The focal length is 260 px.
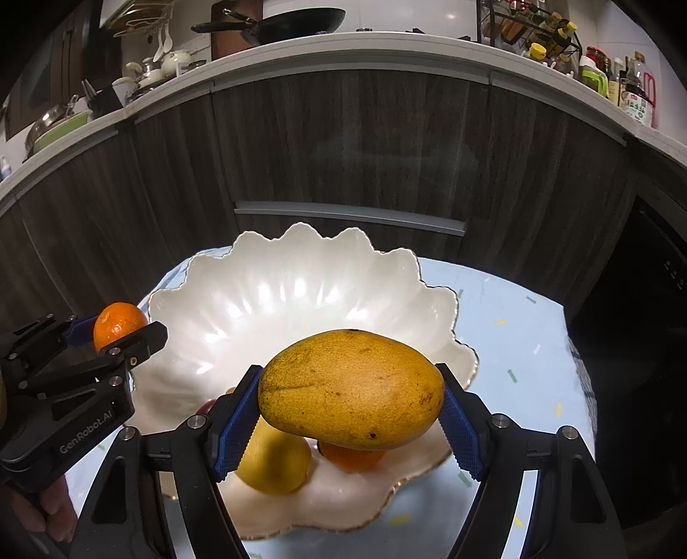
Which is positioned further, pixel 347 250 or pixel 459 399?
pixel 347 250

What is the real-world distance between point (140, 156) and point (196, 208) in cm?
29.3

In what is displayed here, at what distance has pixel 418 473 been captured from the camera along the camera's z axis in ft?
0.389

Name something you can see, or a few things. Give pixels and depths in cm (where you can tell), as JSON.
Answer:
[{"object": "mandarin", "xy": [117, 324]}, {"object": "dark appliance", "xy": [644, 344]}, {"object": "lemon", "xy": [275, 462], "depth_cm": 12.8}, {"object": "light blue cloth", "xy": [515, 344], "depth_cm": 24.1}, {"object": "yellow mango", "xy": [351, 389], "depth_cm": 8.5}]

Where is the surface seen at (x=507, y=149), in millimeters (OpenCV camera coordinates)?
(308, -285, 384)

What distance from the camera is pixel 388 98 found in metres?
0.386

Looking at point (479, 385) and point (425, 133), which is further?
point (425, 133)

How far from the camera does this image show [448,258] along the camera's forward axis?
60.0 cm

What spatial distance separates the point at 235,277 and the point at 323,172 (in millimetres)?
364

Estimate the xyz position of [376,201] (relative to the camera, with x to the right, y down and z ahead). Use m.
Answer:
(0.062, -0.207, 0.551)

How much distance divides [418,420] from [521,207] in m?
0.561

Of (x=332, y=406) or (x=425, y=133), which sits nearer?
(x=332, y=406)

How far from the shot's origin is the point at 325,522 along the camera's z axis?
102 mm

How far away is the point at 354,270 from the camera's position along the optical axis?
0.894 ft

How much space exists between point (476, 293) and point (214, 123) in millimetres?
655

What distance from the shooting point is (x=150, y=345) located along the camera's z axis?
0.128 metres

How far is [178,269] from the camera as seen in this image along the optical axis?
333 mm

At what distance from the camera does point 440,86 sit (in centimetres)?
34.2
